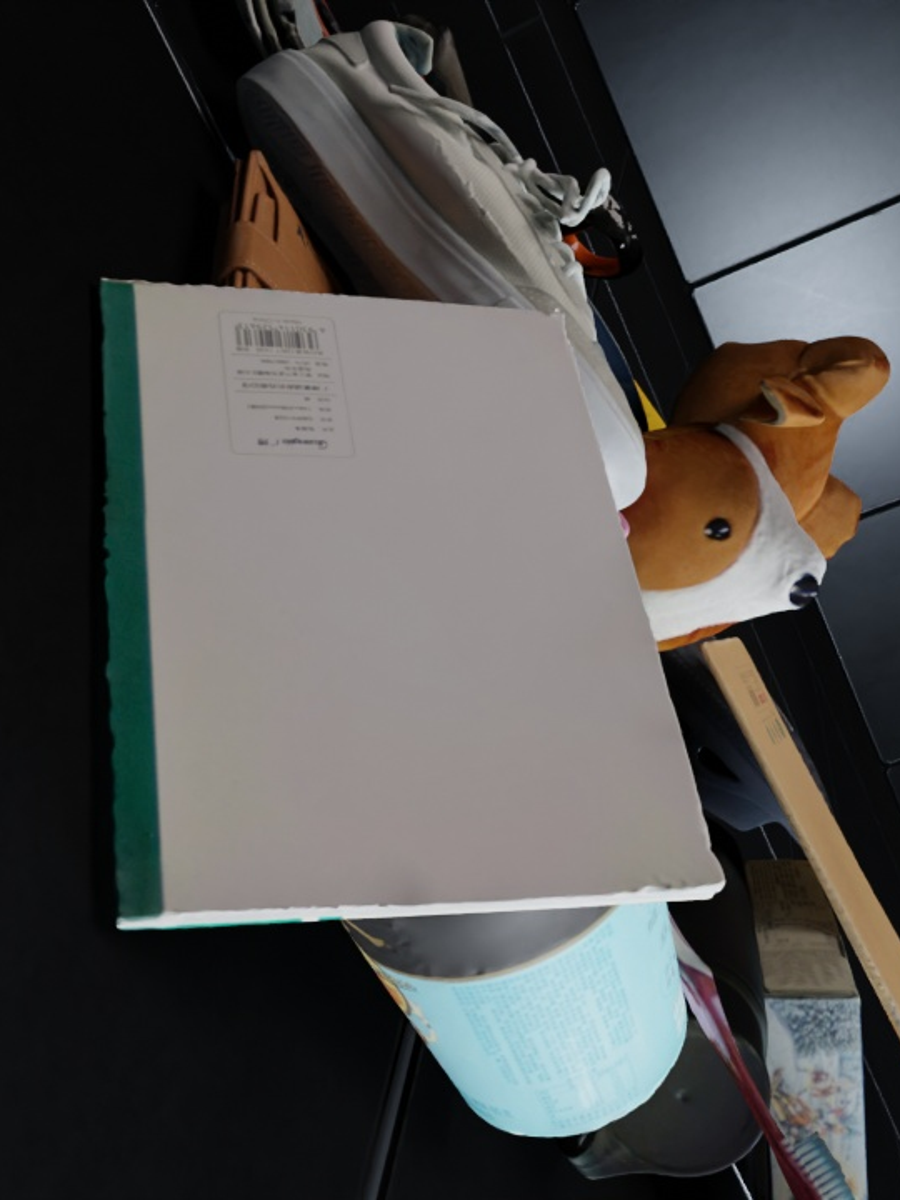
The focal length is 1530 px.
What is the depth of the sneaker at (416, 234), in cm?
60.7
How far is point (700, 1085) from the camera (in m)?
0.60
